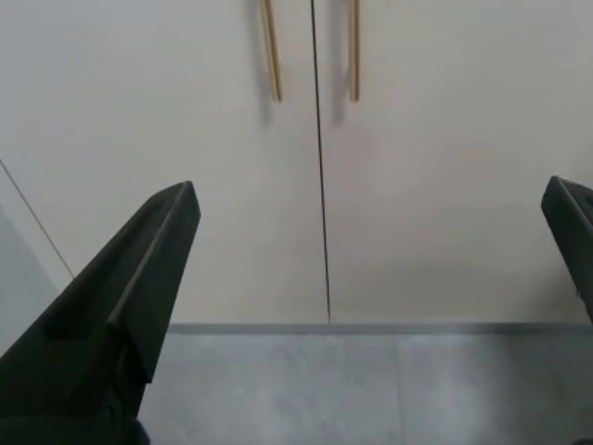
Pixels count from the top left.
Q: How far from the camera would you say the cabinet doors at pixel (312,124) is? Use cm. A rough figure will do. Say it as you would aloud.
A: fifty-six centimetres
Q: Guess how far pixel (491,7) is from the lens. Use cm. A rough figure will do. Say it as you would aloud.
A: forty-four centimetres
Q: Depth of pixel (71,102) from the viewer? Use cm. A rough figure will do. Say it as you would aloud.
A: fifty-six centimetres
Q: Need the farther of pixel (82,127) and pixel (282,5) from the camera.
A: pixel (82,127)
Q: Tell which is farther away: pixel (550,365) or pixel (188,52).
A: pixel (550,365)
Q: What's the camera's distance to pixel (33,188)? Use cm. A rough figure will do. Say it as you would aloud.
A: sixty-six centimetres
